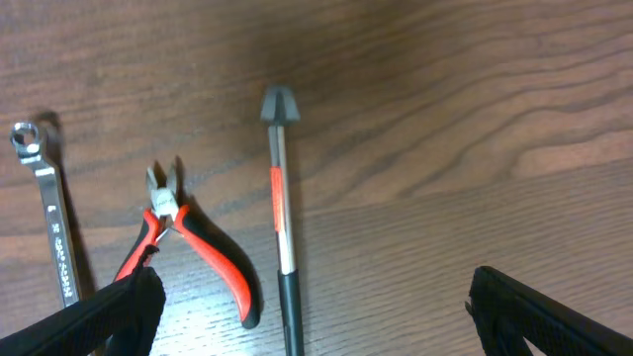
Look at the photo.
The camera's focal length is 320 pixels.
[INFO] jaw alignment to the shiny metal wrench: 6.1 inches left, then 0.5 inches up
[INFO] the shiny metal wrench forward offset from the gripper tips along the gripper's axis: 3.6 inches
